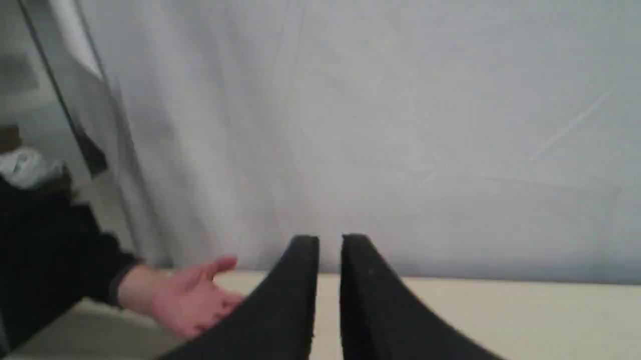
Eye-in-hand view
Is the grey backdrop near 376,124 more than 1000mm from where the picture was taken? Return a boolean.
False
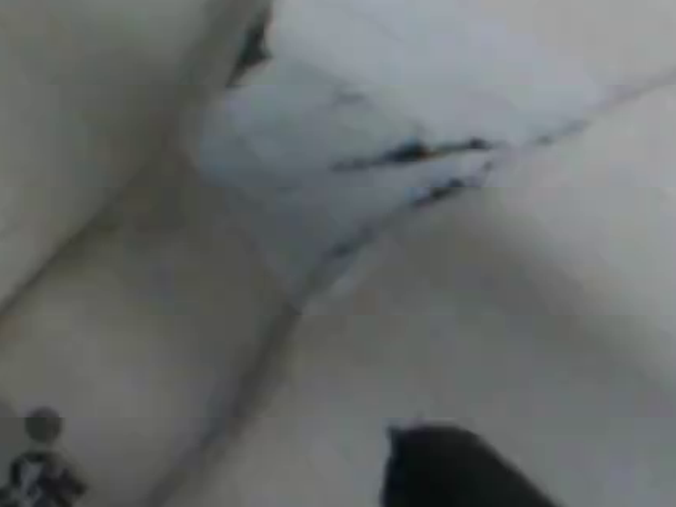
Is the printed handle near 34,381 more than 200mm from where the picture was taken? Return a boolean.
False
